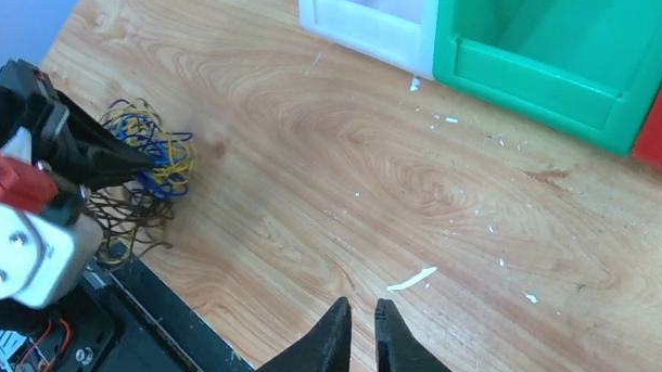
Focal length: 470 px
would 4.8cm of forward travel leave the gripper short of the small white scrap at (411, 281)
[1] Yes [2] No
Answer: [1]
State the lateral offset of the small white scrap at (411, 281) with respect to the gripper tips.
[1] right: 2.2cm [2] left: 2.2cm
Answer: [1]
